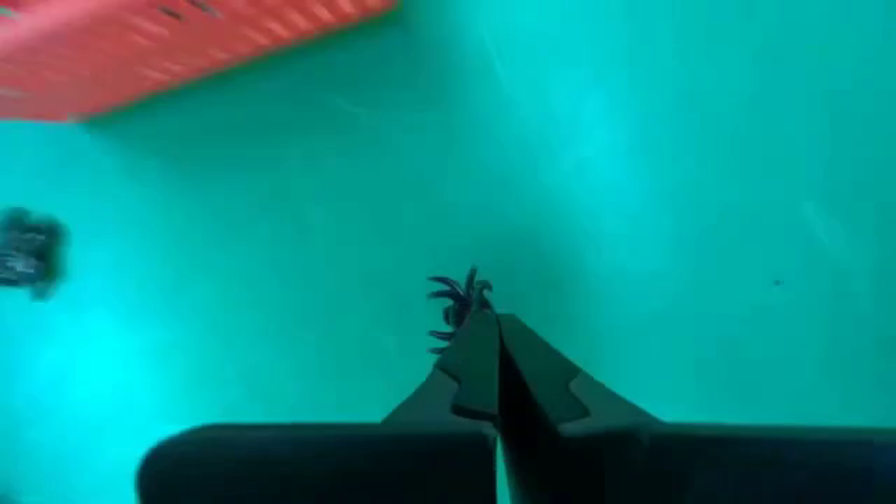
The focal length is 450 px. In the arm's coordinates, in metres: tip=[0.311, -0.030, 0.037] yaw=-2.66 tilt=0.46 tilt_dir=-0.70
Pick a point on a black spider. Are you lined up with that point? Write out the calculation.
Black spider: at (455, 297)
Where the gripper would land: (505, 324)
Offset right in the picture ≈ -0.014 m
Offset up in the picture ≈ 0.007 m
Picture right, in the arm's axes = (cos(yaw), sin(yaw)) = (cos(-2.66), sin(-2.66)) = (-0.886, -0.463)
Picture up, in the arm's axes = (-sin(yaw), cos(yaw)) = (0.463, -0.886)
Move = offset right × picture right + offset up × picture up = -0.014 × (-0.886, -0.463) + 0.007 × (0.463, -0.886) = (0.016, 0.000) m
Goal = tip + move = (0.311, -0.030) + (0.016, 0.000) = (0.327, -0.030) m
Distance to move = √(0.016² + 0.000²) = 0.016 m
Lined up (within 0.02 m)? 0.016 < 0.02, so yes
